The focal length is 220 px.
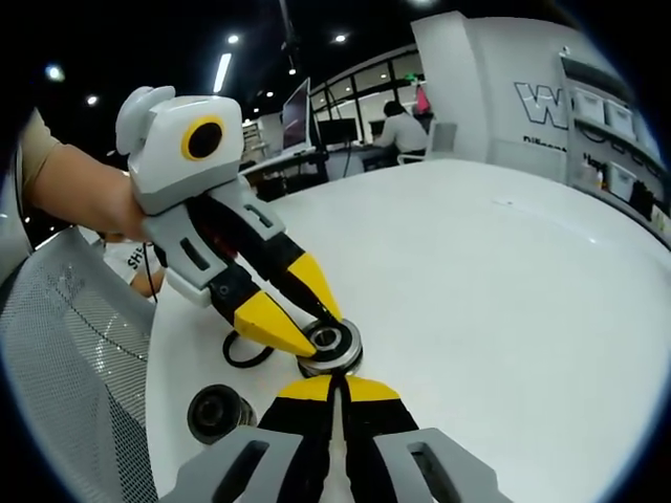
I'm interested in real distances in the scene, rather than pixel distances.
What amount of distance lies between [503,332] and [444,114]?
7.915 feet

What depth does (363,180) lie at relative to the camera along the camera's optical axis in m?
0.588

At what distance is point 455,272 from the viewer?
0.622 feet

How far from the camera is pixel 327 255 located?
0.842 feet

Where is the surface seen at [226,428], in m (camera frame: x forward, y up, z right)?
(0.082, -0.085, -0.058)

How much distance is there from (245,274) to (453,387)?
136 mm

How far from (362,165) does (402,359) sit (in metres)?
2.037

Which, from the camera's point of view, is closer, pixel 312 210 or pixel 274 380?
pixel 274 380

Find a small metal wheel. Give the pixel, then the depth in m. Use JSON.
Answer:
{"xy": [336, 346], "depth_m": 0.124}

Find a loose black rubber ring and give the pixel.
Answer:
(242, 352)

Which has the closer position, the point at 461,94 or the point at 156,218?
the point at 156,218

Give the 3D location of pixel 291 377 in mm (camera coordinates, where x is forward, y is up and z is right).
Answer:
(129, -72, -30)

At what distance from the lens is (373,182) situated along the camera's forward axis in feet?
1.801

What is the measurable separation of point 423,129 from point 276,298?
2037 mm

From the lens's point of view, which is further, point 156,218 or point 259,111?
point 259,111

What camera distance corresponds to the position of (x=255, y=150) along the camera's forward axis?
3433 mm

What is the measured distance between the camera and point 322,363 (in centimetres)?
11.8

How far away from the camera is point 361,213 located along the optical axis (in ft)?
1.183

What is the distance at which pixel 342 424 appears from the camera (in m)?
0.098
